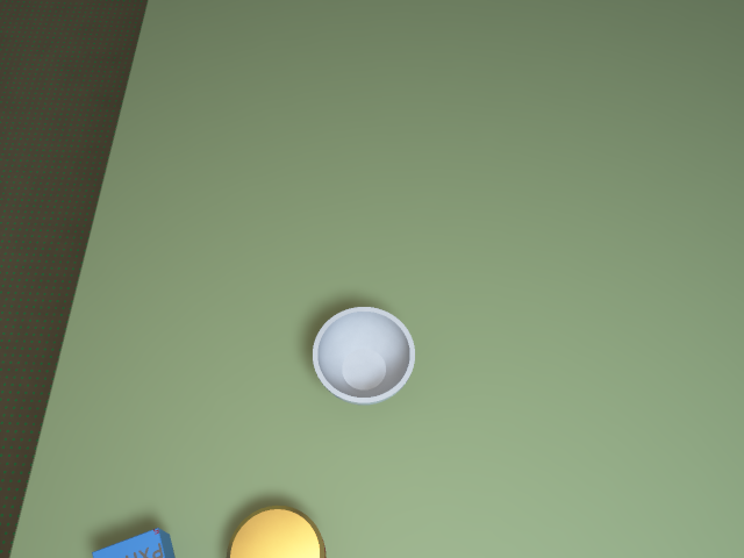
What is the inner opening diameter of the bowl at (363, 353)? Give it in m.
approximately 0.088 metres
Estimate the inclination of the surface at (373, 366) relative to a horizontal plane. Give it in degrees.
approximately 0°
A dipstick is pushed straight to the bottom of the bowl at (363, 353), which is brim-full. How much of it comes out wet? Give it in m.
approximately 0.043 metres
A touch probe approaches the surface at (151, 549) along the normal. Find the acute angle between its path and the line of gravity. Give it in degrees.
approximately 0°
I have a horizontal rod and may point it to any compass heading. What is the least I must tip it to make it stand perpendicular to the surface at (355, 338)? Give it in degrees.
approximately 39°
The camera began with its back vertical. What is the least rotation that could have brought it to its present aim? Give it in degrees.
approximately 63°
